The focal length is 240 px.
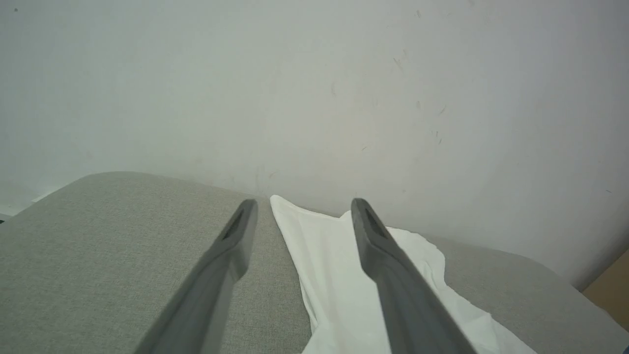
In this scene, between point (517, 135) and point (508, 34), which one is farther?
point (517, 135)

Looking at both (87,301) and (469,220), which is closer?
(87,301)

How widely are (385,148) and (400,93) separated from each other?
13.3cm

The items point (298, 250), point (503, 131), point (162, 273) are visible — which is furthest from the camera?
point (503, 131)

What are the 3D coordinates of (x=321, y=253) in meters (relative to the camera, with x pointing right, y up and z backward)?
(0.012, -0.113, -0.329)

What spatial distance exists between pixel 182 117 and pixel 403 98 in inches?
19.66

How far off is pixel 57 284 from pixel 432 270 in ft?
1.46

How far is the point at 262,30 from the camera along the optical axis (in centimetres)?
48.2

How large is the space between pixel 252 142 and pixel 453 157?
51.1cm

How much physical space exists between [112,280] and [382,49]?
0.57m

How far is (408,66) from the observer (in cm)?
52.6

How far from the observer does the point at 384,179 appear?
24.82 inches

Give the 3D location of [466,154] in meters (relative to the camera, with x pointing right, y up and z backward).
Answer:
(0.400, 0.041, -0.622)

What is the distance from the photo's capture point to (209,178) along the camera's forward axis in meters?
0.59

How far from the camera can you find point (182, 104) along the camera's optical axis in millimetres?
523

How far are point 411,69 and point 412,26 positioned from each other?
83mm

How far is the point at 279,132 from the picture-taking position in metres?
0.56

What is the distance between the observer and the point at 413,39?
0.50 metres

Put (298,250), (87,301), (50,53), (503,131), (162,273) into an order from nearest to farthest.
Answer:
(87,301) → (162,273) → (298,250) → (50,53) → (503,131)

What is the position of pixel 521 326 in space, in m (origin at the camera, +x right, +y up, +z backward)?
(0.267, -0.200, -0.293)

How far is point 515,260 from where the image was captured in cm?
44.2

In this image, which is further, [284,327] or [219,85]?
[219,85]

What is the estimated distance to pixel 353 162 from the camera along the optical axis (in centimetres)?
60.6
